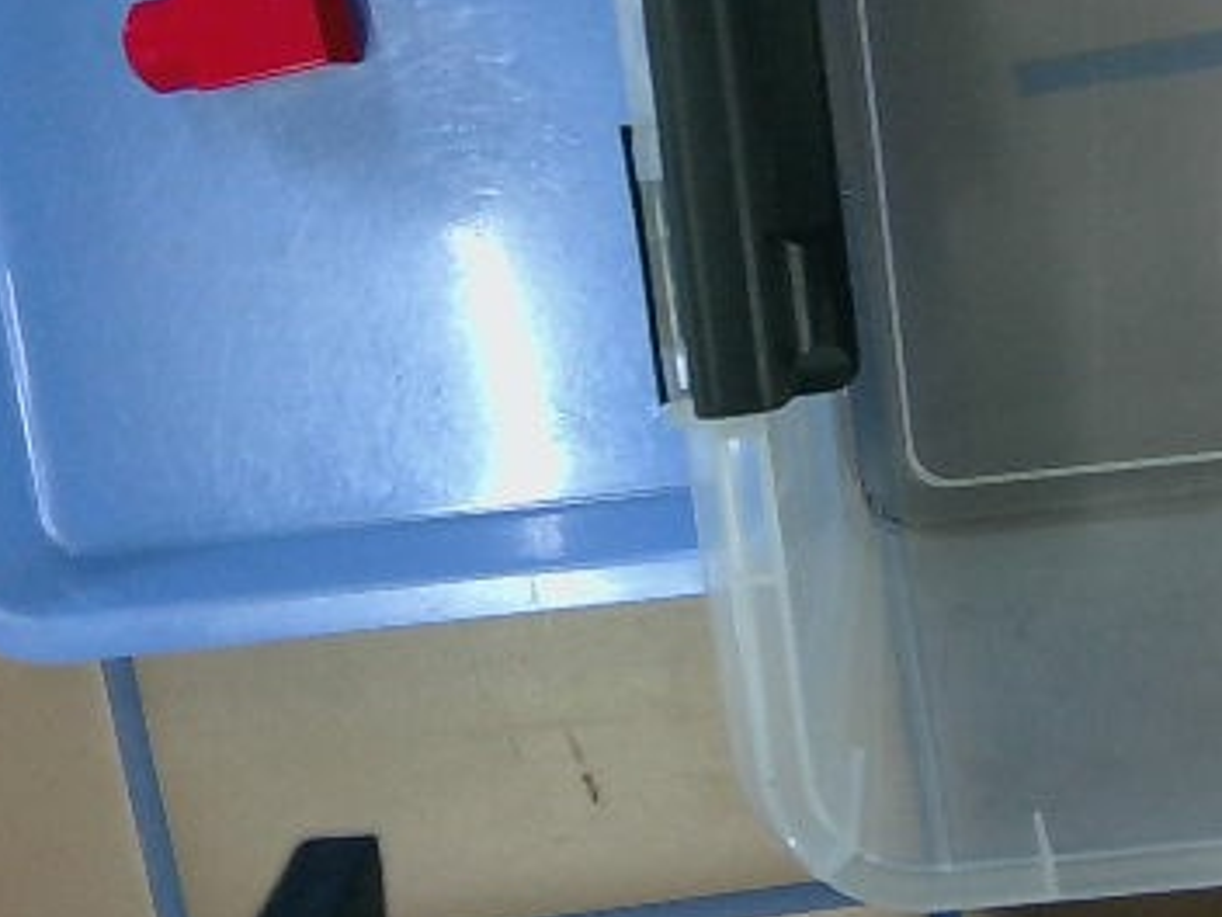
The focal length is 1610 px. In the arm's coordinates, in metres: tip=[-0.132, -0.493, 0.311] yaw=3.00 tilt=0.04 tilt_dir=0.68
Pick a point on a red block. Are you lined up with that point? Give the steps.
Red block: pixel (262, 19)
Where the gripper would land: (835, 322)
Gap right in the picture: about -0.156 m
Gap up in the picture: about 0.089 m
Picture right, in the arm's axes = (cos(yaw), sin(yaw)) = (cos(3.00), sin(3.00)) = (-0.990, 0.141)
Picture up, in the arm's axes = (-sin(yaw), cos(yaw)) = (-0.141, -0.990)
Move = gap right * picture right + gap up * picture up = -0.156 * (-0.990, 0.141) + 0.089 * (-0.141, -0.990) = (0.142, -0.110) m
Target = tip + move = (-0.132, -0.493) + (0.142, -0.110) = (0.010, -0.603) m
Length of the move = sqrt(0.142^2 + (-0.110)^2) = 0.180 m
Lined up (within 0.02 m)? 0.180 >= 0.02, so no
